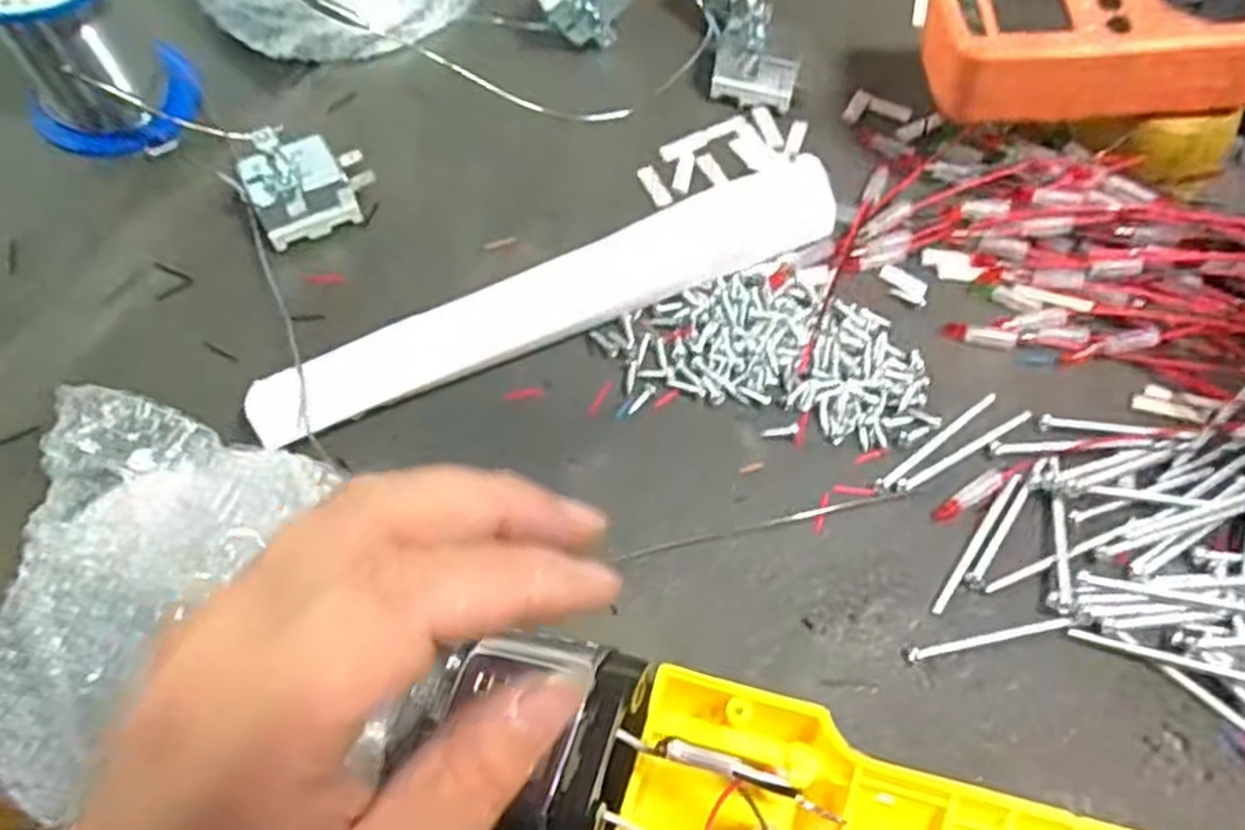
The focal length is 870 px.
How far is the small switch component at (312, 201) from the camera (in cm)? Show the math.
Edges: (241, 200), (362, 154)
Actual size ≈ 5.0 cm
Apparent size = √((362 - 241)² + (200 - 154)²) = 129 px
Depth = focal length × actual size / apparent size = 870 × 5.0 / 129 = 33.7 cm
